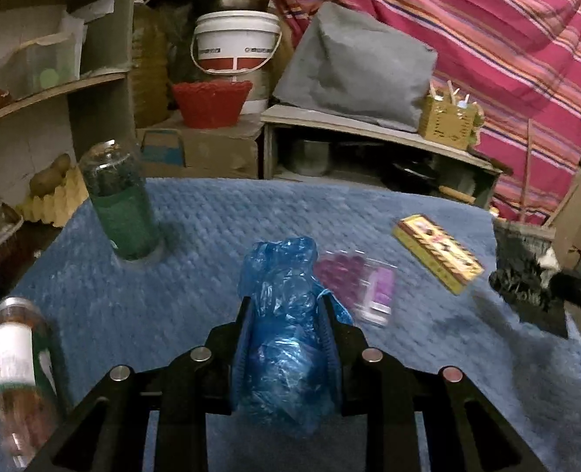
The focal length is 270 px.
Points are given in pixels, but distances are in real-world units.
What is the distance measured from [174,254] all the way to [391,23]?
109.9 centimetres

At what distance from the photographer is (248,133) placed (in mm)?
630

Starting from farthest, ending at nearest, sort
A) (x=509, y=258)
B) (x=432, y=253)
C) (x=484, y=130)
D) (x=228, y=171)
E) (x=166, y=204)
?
(x=484, y=130) > (x=228, y=171) > (x=166, y=204) > (x=432, y=253) > (x=509, y=258)

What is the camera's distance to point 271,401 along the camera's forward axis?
8.7 centimetres

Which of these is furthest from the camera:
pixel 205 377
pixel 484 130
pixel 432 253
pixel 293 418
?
pixel 484 130

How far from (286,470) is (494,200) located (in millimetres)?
1487

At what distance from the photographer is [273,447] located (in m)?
0.134

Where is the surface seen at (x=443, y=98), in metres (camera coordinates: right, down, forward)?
(0.464, -0.418, 0.644)

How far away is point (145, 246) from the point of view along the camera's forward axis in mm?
244

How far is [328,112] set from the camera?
0.791 m

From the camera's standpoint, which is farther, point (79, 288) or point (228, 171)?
point (228, 171)

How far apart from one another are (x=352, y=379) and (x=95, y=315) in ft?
0.775

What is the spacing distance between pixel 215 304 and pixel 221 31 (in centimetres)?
84.0

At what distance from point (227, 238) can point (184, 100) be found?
526mm

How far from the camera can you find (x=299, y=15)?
80.7 centimetres

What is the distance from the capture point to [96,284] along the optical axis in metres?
0.222

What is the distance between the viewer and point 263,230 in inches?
12.38

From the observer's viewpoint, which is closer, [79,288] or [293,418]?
[293,418]

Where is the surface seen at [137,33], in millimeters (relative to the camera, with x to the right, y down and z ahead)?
(-434, -581, 513)

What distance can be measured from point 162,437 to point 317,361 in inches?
2.67

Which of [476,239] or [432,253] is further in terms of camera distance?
[476,239]

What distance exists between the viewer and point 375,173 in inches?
34.69

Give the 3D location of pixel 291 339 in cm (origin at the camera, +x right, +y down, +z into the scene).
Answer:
(0.1, 4.2, 10.3)
